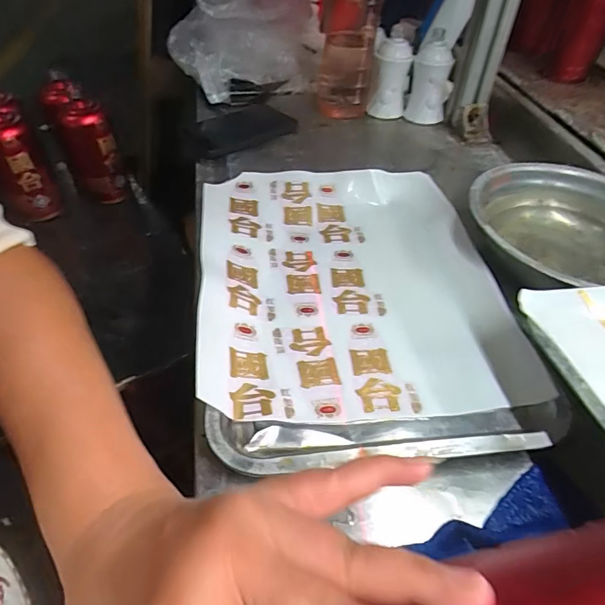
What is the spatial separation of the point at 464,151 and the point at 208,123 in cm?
38.6

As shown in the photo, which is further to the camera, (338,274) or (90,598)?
(338,274)

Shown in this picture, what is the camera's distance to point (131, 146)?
1.402m

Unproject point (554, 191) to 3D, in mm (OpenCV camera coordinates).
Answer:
(282, -124, 490)

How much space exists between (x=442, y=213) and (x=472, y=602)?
1.253 ft

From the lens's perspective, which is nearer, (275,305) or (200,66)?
(275,305)

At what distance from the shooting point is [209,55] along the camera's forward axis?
24.50 inches

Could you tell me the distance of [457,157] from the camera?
2.016 ft

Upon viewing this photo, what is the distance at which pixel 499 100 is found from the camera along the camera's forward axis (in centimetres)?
67.5

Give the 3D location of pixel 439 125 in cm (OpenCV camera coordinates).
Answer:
(21.0, -27.0, 66.8)

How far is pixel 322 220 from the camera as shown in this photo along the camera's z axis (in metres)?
0.482

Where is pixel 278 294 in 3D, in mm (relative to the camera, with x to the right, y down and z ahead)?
(-22, -7, 402)

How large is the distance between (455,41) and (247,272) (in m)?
0.683

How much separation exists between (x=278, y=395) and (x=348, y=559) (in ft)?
0.566

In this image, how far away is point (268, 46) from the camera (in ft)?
2.326

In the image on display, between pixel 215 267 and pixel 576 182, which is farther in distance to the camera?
pixel 576 182

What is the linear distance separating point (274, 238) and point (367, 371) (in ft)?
0.590

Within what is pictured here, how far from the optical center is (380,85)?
65.9 centimetres

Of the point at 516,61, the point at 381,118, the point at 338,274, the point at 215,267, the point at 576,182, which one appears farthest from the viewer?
the point at 516,61

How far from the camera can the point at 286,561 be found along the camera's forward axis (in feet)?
0.485

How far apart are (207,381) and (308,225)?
23.7 cm

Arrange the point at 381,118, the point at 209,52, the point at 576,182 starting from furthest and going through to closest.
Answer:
the point at 381,118 > the point at 209,52 > the point at 576,182

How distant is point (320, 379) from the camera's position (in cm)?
34.0
